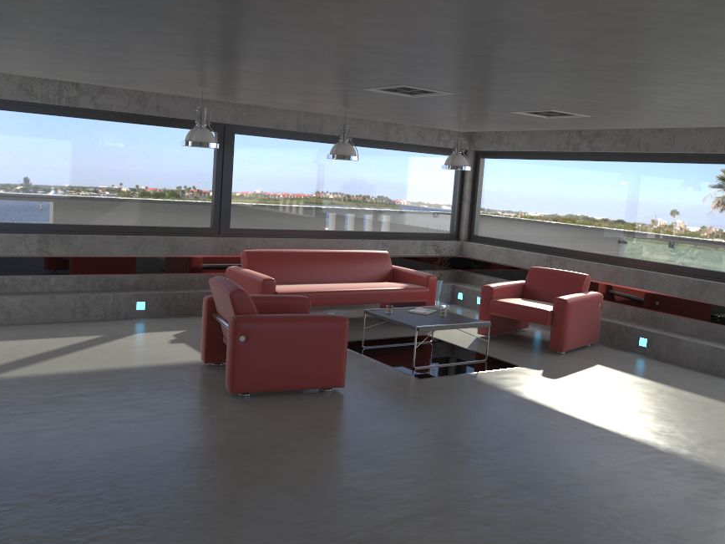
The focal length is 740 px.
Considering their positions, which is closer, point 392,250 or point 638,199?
point 638,199

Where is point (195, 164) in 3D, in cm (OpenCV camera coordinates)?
(-218, -140, 961)

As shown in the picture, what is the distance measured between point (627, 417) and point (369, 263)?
181 inches

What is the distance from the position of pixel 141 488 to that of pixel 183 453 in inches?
22.8

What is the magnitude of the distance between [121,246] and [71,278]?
2.27 feet

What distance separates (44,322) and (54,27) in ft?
15.5

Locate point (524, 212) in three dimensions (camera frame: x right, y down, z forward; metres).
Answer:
(2.47, -0.91, 11.31)

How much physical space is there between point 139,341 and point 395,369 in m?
2.73

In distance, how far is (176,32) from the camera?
4.33 metres

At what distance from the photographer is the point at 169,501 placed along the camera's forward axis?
4157mm

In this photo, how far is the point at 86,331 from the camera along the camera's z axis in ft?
26.6

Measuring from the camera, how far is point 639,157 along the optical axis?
9.58 metres

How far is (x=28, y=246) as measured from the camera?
8493 mm

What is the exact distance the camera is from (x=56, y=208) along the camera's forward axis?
8736 millimetres

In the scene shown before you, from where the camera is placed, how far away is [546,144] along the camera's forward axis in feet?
35.0

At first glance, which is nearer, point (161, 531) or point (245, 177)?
point (161, 531)

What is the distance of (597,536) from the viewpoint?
4107 mm

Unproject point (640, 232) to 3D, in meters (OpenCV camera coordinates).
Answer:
(3.62, -0.51, 9.64)

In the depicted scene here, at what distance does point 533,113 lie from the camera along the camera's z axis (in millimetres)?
7487

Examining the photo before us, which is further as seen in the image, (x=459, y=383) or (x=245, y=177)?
(x=245, y=177)

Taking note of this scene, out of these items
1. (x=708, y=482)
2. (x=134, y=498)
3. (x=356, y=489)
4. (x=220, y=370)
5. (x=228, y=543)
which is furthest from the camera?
(x=220, y=370)

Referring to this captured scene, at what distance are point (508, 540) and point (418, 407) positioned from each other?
228cm

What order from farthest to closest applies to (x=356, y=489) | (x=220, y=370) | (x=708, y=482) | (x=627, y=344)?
(x=627, y=344) > (x=220, y=370) > (x=708, y=482) > (x=356, y=489)
